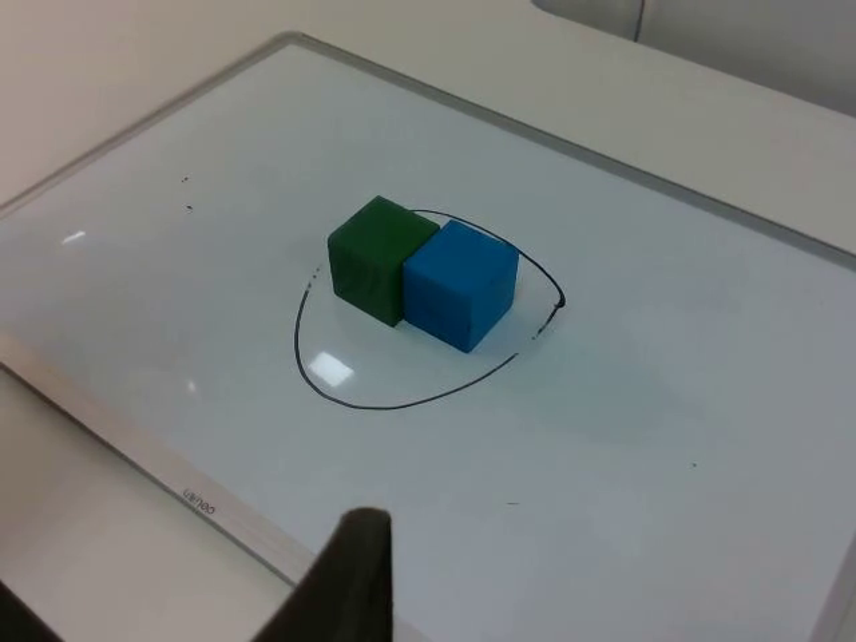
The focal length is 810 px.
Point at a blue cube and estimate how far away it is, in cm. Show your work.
Pixel: (462, 274)
Endpoints: (430, 334), (484, 235)
Size in pixels = sqrt((484 - 430)^2 + (334 - 235)^2) = 113 px
Physical size ≈ 6.8 cm
Depth = focal length * physical size / size in pixels = 810 * 6.8 / 113 = 48.7 cm
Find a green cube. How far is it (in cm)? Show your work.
Pixel: (369, 248)
Endpoints: (353, 304), (398, 206)
Size in pixels = sqrt((398 - 353)^2 + (304 - 206)^2) = 108 px
Physical size ≈ 6.6 cm
Depth = focal length * physical size / size in pixels = 810 * 6.6 / 108 = 49.5 cm
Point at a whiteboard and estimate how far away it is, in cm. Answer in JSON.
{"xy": [646, 480], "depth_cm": 43.5}
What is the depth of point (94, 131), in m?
0.64
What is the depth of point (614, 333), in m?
0.51
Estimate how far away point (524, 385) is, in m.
0.48
